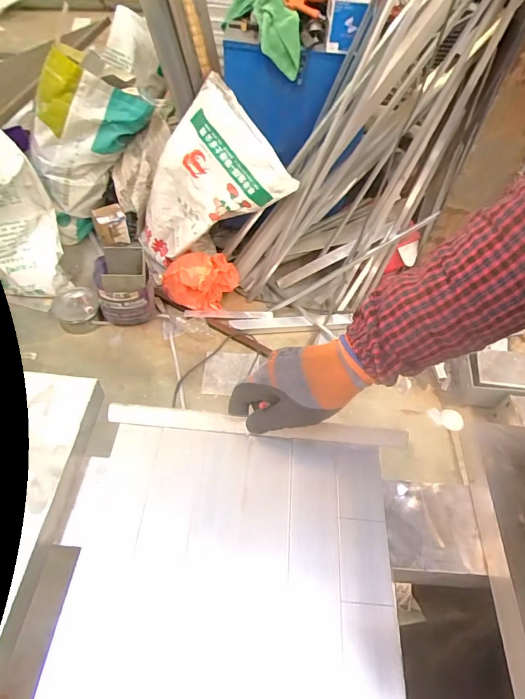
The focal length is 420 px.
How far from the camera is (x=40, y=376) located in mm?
517

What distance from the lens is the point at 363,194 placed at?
5.279 feet

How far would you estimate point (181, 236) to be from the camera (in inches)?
60.67

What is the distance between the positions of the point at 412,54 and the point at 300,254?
73.3 centimetres

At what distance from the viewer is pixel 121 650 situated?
1.315 ft

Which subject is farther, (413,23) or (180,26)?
(180,26)

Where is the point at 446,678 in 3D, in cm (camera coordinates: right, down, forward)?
(26.3, 47.1, 59.5)

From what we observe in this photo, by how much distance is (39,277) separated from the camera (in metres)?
1.502

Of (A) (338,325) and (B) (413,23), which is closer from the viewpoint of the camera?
(B) (413,23)

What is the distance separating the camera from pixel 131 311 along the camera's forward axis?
58.15 inches

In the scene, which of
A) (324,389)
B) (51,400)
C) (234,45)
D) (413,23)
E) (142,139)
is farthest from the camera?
(142,139)

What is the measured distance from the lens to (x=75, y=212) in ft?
5.370

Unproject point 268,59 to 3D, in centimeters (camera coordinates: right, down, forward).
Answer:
(1.8, -88.9, 127.3)

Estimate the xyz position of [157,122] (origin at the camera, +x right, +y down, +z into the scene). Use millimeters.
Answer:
(-400, -867, 1590)

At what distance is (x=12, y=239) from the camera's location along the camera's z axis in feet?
4.892

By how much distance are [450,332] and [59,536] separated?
0.454m

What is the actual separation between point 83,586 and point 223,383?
1.021 m

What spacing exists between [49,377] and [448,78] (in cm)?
139.2

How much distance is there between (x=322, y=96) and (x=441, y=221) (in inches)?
22.45

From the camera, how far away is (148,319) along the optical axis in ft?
5.061

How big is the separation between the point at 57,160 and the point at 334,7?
102.6 cm

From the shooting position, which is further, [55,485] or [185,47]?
[185,47]

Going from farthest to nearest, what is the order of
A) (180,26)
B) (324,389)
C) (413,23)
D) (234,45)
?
1. (180,26)
2. (234,45)
3. (413,23)
4. (324,389)
